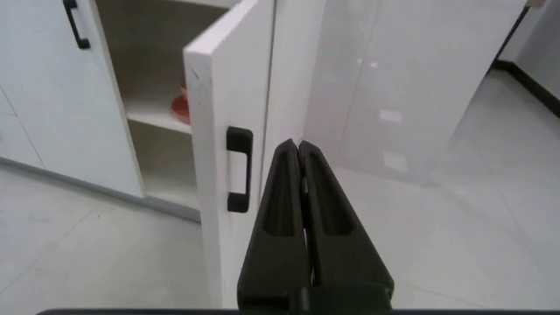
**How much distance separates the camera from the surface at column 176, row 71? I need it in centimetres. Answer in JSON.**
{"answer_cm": 90.4}

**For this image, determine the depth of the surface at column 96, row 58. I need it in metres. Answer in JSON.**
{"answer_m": 0.645}

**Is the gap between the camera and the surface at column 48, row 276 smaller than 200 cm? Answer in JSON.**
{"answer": true}

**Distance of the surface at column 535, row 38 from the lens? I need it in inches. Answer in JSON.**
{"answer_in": 91.5}

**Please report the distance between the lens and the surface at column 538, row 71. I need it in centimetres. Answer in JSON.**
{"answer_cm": 226.8}

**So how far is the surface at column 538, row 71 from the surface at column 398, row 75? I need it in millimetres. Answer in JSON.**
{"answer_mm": 2108}

